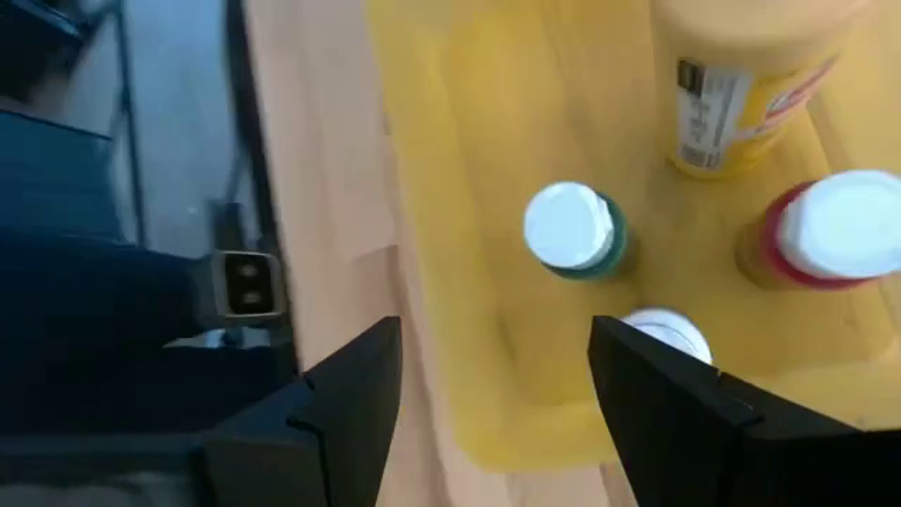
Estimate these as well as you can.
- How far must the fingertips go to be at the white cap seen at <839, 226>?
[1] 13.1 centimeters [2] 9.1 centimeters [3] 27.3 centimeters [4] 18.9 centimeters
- 2
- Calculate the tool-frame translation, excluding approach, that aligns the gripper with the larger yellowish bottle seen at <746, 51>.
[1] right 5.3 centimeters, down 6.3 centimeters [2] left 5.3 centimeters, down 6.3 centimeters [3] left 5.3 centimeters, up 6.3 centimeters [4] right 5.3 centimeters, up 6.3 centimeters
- 4
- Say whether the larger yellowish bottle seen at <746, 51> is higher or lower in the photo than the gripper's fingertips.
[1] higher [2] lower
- 1
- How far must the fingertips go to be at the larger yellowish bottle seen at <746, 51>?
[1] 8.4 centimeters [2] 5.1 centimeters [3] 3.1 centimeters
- 1
